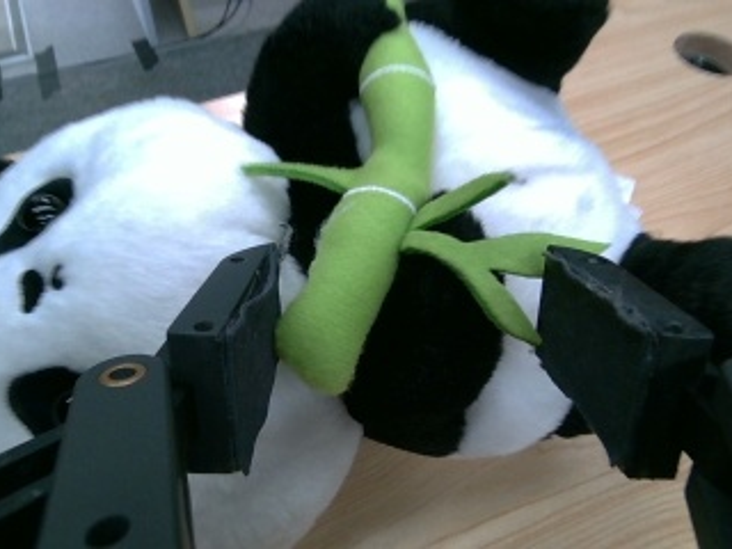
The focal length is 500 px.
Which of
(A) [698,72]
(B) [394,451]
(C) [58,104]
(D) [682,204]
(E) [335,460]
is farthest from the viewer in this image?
(C) [58,104]

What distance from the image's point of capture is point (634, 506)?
182mm

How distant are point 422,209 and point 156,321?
0.205ft

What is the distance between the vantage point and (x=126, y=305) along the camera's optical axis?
0.095 metres

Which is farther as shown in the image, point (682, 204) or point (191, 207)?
point (682, 204)

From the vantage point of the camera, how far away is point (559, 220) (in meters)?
0.128

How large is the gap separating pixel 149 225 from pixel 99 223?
0.037ft

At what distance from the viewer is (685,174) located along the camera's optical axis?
0.902 ft

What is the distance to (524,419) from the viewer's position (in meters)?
0.129

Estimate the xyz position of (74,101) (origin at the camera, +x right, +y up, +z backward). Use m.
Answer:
(-0.724, 0.429, -1.218)

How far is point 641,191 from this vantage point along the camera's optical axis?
0.267 m

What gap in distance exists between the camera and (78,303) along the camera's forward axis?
10.5 cm

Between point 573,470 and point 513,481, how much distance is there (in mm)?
24

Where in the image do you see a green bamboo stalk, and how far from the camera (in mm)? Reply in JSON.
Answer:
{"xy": [369, 229], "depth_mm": 107}

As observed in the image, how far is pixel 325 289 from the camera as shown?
9.5cm

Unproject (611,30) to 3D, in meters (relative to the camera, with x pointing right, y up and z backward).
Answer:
(0.173, 0.172, -0.349)

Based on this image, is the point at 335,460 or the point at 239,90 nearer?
the point at 335,460

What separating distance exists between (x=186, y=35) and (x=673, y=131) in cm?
140.2
